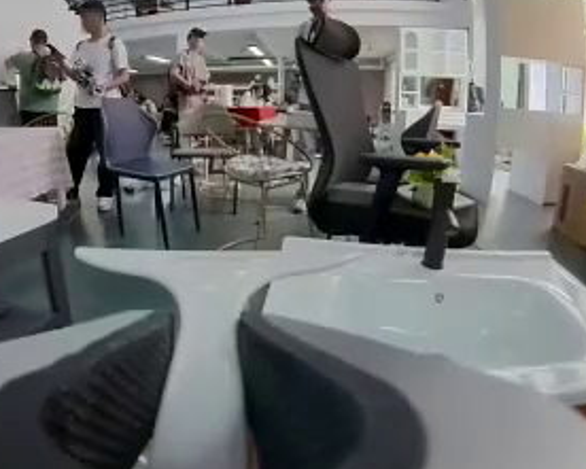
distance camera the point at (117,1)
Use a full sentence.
Seen from the camera, the point at (117,1) lies at a depth of 194.5 inches.

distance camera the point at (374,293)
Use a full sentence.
Seen from the camera, the point at (374,293) lies at a depth of 24.2 inches.

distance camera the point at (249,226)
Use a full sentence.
Seen from the camera, the point at (249,226) lies at a depth of 83.3 inches.

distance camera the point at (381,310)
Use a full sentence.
Seen from the camera, the point at (381,310) lies at a depth of 23.6 inches.

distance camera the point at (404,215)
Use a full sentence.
Seen from the camera, the point at (404,215) lies at a depth of 38.4 inches.

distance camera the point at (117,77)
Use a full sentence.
Seen from the camera, the point at (117,77) lies at a depth of 70.0 inches.

